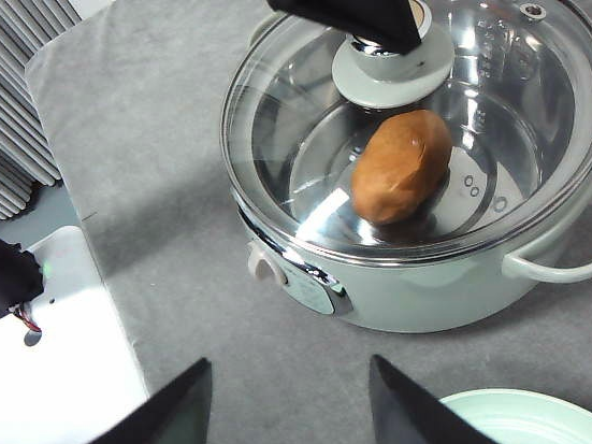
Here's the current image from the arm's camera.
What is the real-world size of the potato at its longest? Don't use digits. nine centimetres
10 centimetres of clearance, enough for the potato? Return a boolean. true
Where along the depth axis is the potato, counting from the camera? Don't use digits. thirty-three centimetres
